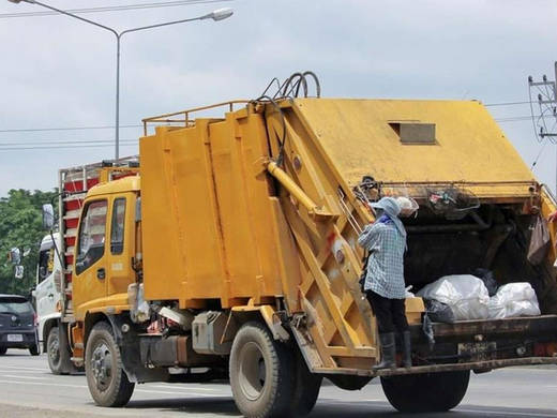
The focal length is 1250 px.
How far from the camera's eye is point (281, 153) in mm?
11641

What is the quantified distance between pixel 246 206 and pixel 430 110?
2.03 meters

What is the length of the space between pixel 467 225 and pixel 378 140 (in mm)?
1236

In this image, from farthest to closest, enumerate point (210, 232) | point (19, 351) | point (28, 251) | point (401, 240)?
point (28, 251) > point (19, 351) > point (210, 232) > point (401, 240)

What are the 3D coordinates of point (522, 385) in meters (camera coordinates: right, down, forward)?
(3.57, 2.58, 18.23)

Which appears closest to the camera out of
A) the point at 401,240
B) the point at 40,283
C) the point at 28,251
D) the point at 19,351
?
the point at 401,240

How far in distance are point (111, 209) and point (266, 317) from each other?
3938mm

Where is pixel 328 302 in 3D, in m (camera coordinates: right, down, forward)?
(0.44, 0.83, 11.03)

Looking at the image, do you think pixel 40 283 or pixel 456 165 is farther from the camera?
pixel 40 283

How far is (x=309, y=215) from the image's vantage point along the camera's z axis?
11286mm

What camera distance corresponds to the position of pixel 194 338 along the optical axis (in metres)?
12.8

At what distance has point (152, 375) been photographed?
45.8ft

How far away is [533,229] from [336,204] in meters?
2.06

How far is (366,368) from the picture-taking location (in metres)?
10.6

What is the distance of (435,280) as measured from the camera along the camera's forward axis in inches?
472

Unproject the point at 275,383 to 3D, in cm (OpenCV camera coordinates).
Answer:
(-2, 160, 1148)

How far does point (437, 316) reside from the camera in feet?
35.9

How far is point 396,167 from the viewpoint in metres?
11.4

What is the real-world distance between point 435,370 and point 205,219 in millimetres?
3146

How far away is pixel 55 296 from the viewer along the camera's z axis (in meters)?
22.7

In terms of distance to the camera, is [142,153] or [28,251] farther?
[28,251]

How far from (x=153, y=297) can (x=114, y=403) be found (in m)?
1.53
